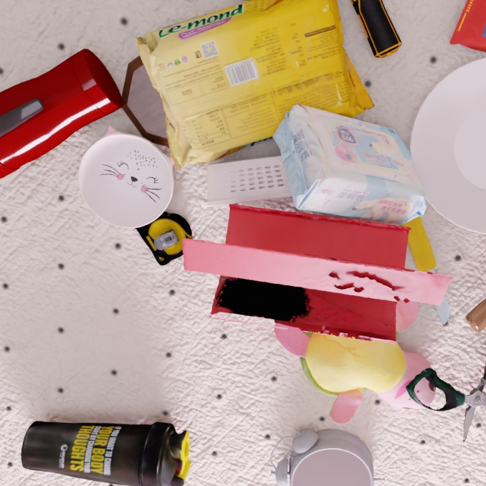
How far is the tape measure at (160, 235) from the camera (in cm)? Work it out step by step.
Edges: (149, 248), (189, 224)
Actual size ≈ 6.0 cm
Size in the image = √((189 - 149)² + (248 - 224)²) = 47 px
Focal length ≈ 660 px
Distance from the camera = focal length × actual size / size in the image = 660 × 6.0 / 47 = 84.3 cm
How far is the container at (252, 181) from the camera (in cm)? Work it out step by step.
Edges: (206, 186), (286, 176)
Actual size ≈ 9.9 cm
Size in the image = √((286 - 206)² + (186 - 176)²) = 81 px
Distance from the camera = focal length × actual size / size in the image = 660 × 9.9 / 81 = 80.7 cm
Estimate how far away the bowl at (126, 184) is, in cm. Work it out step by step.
Edges: (125, 133), (125, 227)
Actual size ≈ 11.7 cm
Size in the image = 227 - 133 = 94 px
Distance from the camera = focal length × actual size / size in the image = 660 × 11.7 / 94 = 82.1 cm
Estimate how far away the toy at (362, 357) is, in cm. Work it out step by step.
Edges: (274, 333), (418, 308)
Actual size ≈ 19.1 cm
Size in the image = √((418 - 274)² + (333 - 308)²) = 146 px
Distance from the camera = focal length × actual size / size in the image = 660 × 19.1 / 146 = 86.3 cm
